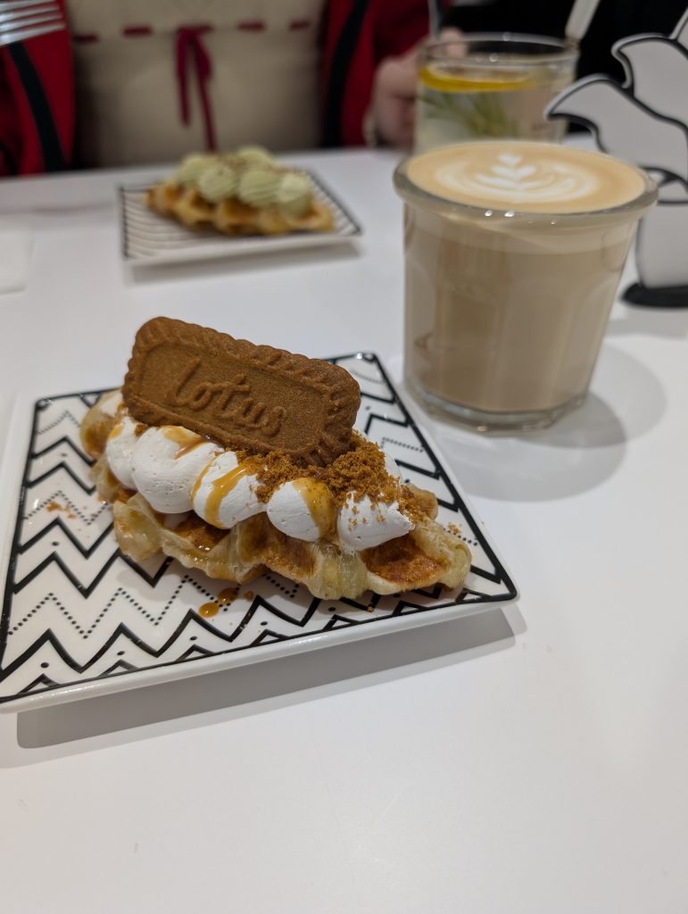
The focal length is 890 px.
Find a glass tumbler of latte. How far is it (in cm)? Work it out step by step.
Location: (511, 274)
Opposite edges: (473, 425), (544, 143)
Apparent size = √((544 − 473)² + (425 − 143)²) = 291 px
True size ≈ 10.0 cm
Distance from the camera = focal length × true size ÷ apparent size = 890 × 10.0 ÷ 291 = 30.6 cm
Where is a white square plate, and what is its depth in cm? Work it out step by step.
Location: (211, 242)
Opposite edges: (122, 235), (360, 228)
Apparent size = √((360 − 122)² + (235 − 228)²) = 238 px
True size ≈ 12.3 cm
Distance from the camera = focal length × true size ÷ apparent size = 890 × 12.3 ÷ 238 = 46.0 cm
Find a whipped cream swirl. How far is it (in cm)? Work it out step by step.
Location: (236, 487)
Opposite edges: (105, 449), (412, 528)
Apparent size = √((412 − 105)² + (528 − 449)²) = 317 px
True size ≈ 9.1 cm
Distance from the camera = focal length × true size ÷ apparent size = 890 × 9.1 ÷ 317 = 25.5 cm
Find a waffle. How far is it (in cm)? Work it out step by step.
Location: (273, 545)
Opposite edges: (101, 496), (462, 581)
Apparent size = √((462 − 101)² + (581 − 496)²) = 371 px
True size ≈ 10.7 cm
Distance from the camera = focal length × true size ÷ apparent size = 890 × 10.7 ÷ 371 = 25.7 cm
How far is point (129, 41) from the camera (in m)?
0.545
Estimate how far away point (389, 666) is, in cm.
25.0
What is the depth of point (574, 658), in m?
0.252
